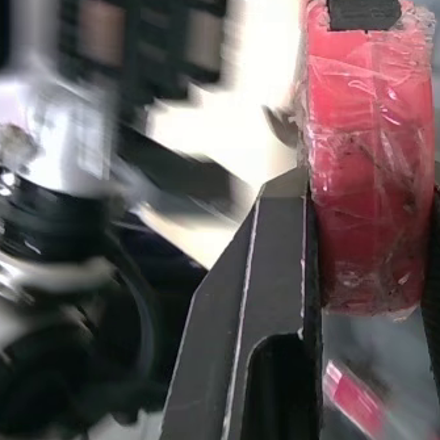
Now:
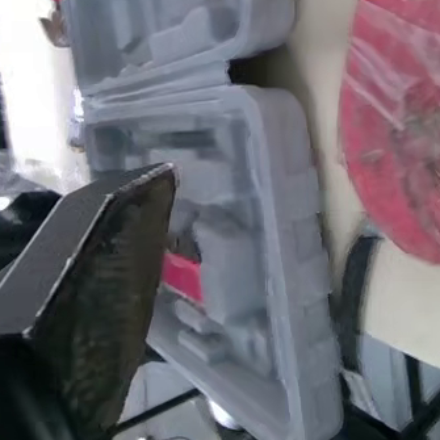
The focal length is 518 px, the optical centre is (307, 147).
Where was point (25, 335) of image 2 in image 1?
on the gripper
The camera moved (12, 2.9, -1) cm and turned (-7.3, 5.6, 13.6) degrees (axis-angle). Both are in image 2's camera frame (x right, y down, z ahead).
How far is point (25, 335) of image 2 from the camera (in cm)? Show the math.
Same point in image 1: it moves with the camera, so can't triangulate
Estimated depth ≈ 5.4 cm
